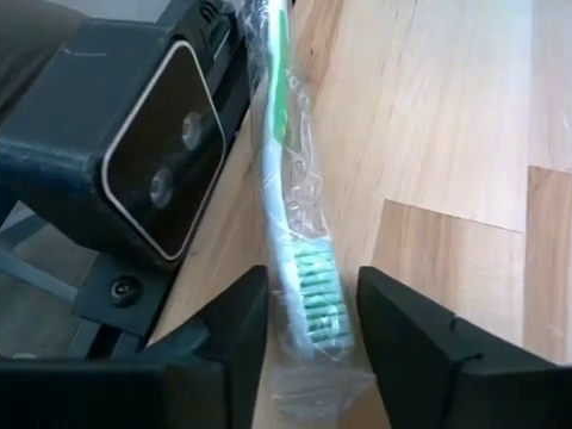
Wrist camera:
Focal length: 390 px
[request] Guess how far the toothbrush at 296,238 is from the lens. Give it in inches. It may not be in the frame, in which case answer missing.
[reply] 4.1
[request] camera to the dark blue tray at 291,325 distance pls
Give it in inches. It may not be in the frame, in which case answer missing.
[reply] missing
